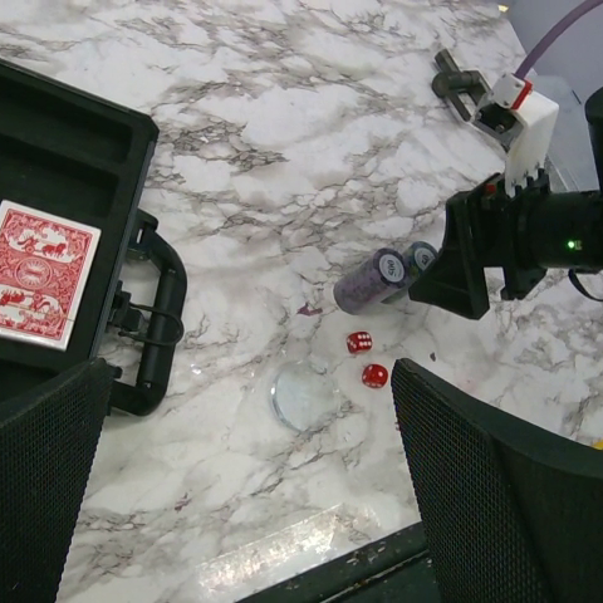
Please report the left/right offset of the red die @ (358, 342) from the gripper. Tell me briefly.
=> 8.7 cm to the right, approximately.
